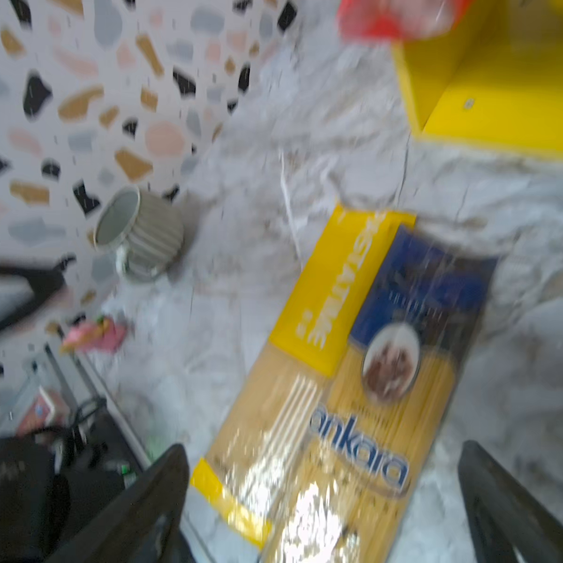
If the striped ceramic cup were slid sideways to the nearer side edge of the photo, which edge would it reach, left or right? Answer in JSON.
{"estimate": "left"}
For someone being photographed and looking back at this camera, is the striped ceramic cup on their left or right? Answer in JSON.
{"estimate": "right"}
